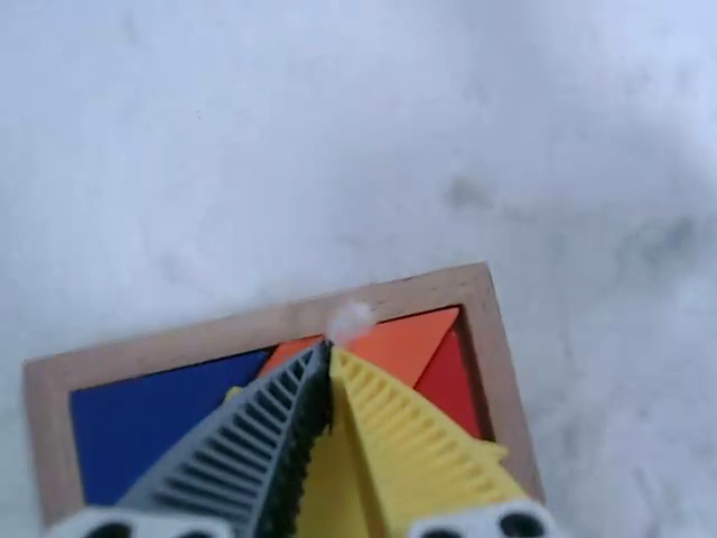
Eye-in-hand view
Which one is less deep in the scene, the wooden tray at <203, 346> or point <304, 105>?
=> the wooden tray at <203, 346>
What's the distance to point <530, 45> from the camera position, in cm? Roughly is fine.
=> 16 cm
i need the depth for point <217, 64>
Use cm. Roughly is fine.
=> 15 cm
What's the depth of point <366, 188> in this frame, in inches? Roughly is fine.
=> 6 in
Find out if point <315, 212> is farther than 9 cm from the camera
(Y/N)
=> Y
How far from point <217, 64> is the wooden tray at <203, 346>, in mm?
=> 81 mm
